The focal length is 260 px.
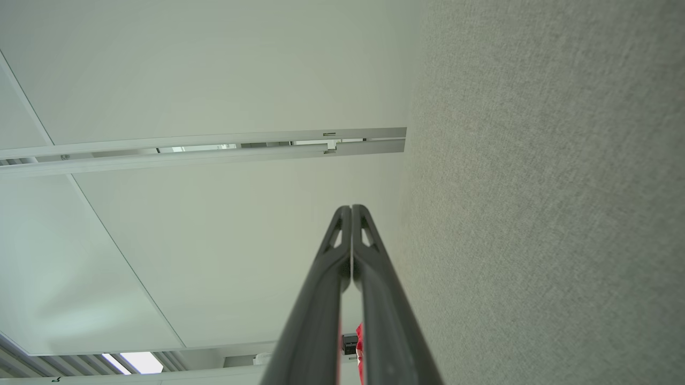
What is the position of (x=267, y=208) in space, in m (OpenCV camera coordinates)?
(-0.243, 0.056, 0.874)

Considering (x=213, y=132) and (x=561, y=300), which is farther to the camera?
(x=213, y=132)

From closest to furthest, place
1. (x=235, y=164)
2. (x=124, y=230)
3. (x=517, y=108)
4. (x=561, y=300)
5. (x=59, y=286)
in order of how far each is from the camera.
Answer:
(x=561, y=300) < (x=517, y=108) < (x=235, y=164) < (x=124, y=230) < (x=59, y=286)

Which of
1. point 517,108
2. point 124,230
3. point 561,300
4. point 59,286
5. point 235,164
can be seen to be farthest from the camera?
point 59,286

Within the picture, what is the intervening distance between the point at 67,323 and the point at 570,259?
1762 mm

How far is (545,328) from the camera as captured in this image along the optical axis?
6.21 inches

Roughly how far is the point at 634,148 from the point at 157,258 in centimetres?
120.7

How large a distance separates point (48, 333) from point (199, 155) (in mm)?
1292

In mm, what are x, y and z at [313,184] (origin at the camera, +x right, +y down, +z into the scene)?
(-89, -24, 835)

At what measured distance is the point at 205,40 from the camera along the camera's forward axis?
609 millimetres

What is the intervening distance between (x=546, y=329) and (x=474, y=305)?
7.5 centimetres

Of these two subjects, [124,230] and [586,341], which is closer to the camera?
[586,341]

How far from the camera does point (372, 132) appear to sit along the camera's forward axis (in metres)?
0.76

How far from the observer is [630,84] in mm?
106

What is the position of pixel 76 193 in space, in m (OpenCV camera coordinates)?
(-0.822, 0.005, 0.791)

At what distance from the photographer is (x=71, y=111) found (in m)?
0.67

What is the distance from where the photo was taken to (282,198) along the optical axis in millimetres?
856

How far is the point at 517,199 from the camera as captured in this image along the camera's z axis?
0.574ft

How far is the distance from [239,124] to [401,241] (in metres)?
0.54

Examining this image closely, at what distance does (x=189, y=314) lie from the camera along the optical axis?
3.779ft

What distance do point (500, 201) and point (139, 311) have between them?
1.43 m

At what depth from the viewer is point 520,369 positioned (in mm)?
179

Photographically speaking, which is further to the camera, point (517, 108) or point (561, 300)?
point (517, 108)
